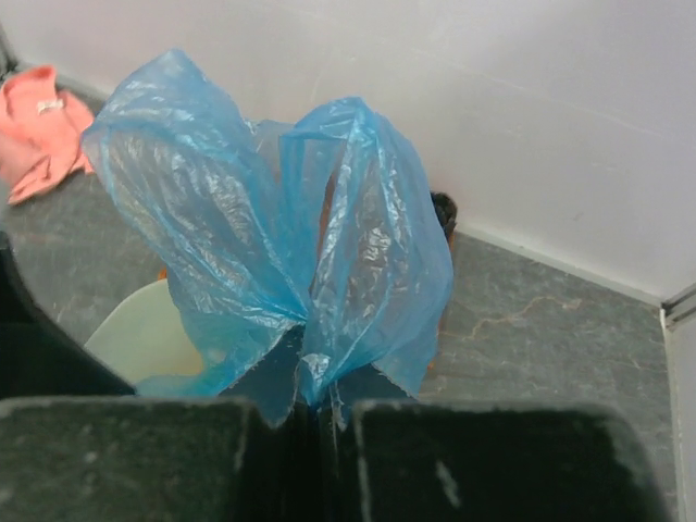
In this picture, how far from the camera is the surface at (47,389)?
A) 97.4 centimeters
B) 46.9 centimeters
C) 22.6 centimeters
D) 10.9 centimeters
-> C) 22.6 centimeters
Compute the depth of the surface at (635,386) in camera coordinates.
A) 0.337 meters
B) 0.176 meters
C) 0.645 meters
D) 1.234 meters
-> C) 0.645 meters
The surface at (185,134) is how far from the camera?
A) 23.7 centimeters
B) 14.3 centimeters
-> B) 14.3 centimeters
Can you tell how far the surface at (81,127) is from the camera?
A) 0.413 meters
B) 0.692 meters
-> B) 0.692 meters
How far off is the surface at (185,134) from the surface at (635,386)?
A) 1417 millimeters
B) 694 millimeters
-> B) 694 millimeters
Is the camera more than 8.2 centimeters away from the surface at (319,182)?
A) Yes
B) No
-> A) Yes
